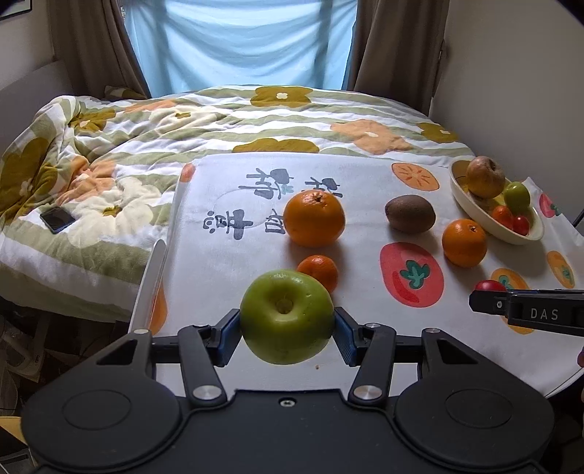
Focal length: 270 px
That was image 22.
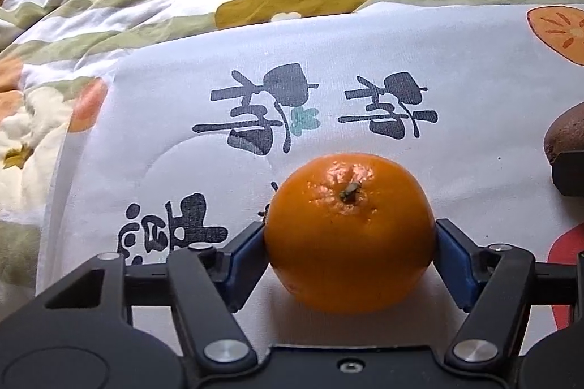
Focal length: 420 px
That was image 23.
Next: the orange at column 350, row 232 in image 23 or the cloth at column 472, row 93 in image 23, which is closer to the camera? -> the orange
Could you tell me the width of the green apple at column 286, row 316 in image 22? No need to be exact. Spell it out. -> five centimetres
